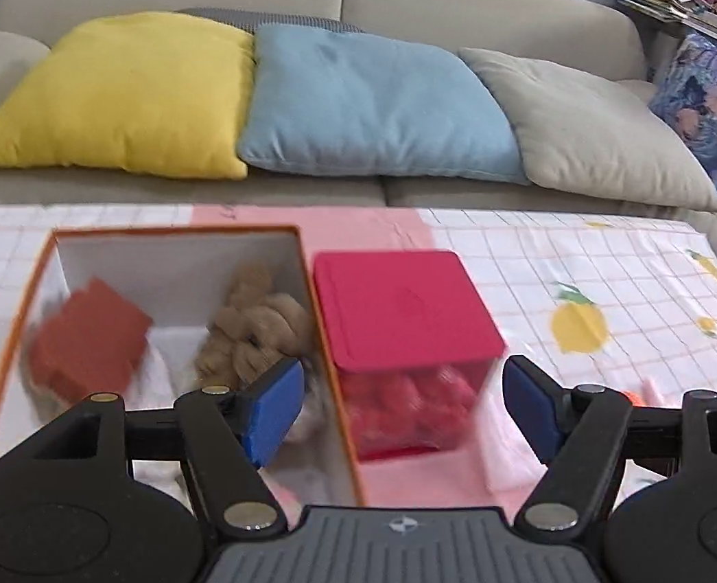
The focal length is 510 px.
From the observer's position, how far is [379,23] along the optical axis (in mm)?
1169

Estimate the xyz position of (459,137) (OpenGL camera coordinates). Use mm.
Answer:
(141, 217, -693)

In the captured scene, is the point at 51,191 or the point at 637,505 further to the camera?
the point at 51,191

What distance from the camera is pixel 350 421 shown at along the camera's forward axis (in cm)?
34.7

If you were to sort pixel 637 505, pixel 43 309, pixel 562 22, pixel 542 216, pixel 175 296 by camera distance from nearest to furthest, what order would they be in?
pixel 637 505
pixel 43 309
pixel 175 296
pixel 542 216
pixel 562 22

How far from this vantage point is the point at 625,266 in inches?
25.03

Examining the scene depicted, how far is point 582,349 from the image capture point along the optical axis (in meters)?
0.507

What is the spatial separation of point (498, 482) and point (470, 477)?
23 mm

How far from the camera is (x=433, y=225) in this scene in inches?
25.56

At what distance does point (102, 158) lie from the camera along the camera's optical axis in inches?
23.80

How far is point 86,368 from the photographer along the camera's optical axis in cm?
30.4

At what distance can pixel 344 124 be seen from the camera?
653mm

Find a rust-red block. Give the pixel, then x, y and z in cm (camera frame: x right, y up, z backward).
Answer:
(87, 341), at (-18.9, -3.8, -32.1)

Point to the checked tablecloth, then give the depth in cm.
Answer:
[606, 268], 62.9 cm

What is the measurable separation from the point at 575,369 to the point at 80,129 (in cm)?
66.7

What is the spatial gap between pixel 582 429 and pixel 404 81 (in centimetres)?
73.7

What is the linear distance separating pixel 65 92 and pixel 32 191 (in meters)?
0.147

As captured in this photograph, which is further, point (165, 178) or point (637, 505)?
point (165, 178)

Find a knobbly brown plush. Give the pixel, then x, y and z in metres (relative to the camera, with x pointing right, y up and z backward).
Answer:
(252, 328), at (-0.069, -0.025, -0.329)

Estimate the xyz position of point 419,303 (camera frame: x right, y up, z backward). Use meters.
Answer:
(0.042, -0.008, -0.356)

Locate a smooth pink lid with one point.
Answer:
(404,305)

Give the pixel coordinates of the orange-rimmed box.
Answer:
(24, 315)
